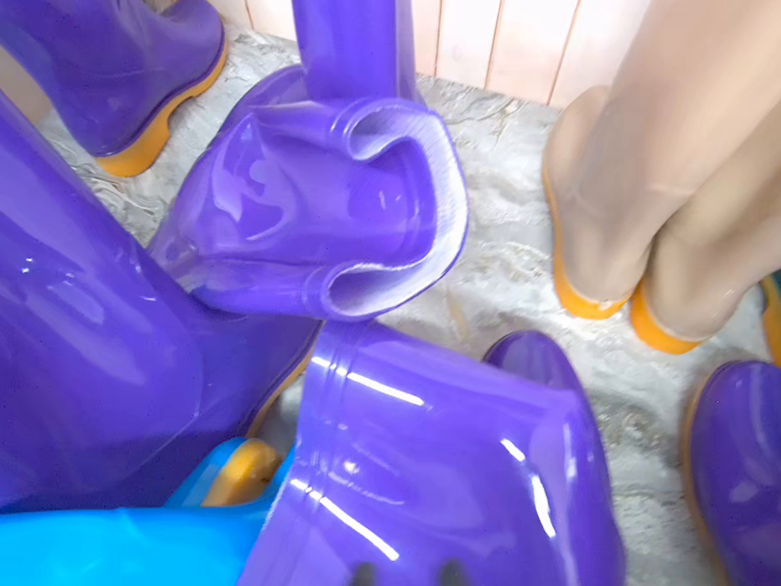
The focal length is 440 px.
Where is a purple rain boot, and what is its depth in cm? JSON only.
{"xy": [320, 215], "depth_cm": 24.8}
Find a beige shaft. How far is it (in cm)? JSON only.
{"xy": [742, 16], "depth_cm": 17.3}
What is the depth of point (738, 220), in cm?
27.2
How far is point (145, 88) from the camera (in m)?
0.43
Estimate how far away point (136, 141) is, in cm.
44.4
